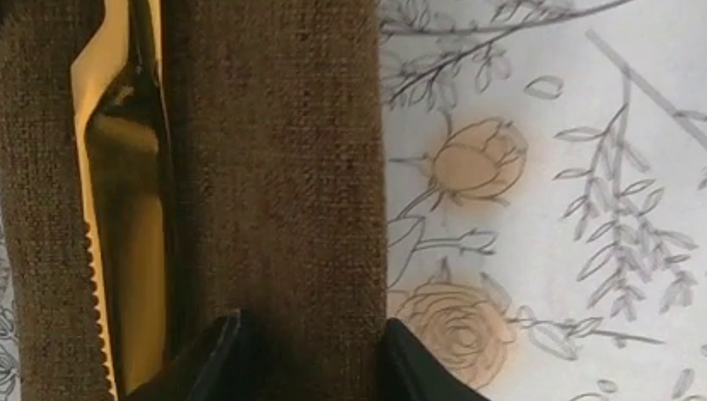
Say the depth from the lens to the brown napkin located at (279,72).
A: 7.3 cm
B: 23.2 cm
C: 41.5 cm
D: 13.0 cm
D
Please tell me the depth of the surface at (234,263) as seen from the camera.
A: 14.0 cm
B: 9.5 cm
A
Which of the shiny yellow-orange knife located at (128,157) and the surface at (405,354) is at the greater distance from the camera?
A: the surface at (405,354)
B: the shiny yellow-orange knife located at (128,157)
B
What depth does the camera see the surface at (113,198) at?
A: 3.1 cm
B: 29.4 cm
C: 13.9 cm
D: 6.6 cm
C
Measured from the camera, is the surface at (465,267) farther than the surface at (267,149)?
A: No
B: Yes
B
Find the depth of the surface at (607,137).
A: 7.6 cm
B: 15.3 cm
B
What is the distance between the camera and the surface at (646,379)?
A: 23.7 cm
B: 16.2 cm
B
